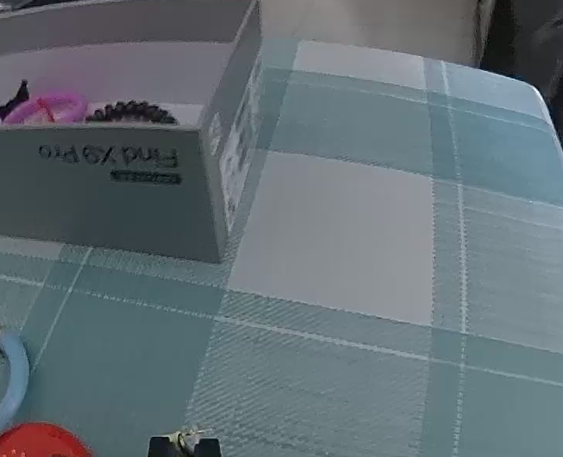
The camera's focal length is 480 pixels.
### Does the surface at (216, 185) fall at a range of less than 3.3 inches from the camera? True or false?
False.

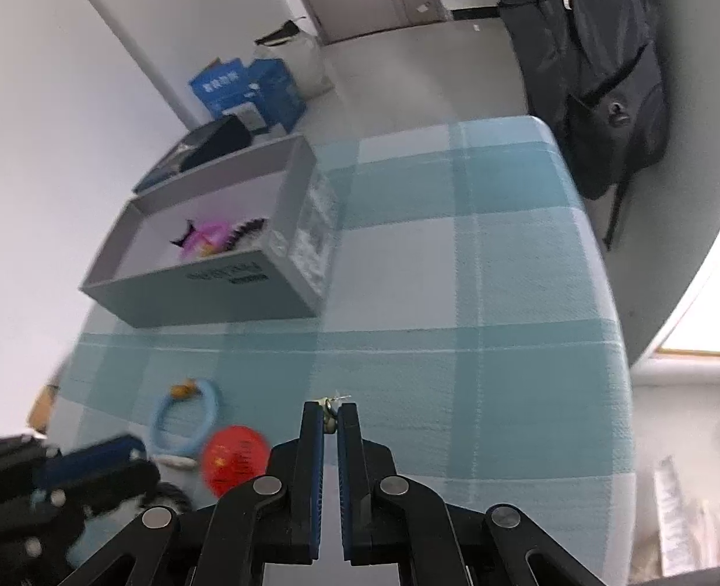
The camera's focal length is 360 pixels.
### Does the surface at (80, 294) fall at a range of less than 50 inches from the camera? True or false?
True.

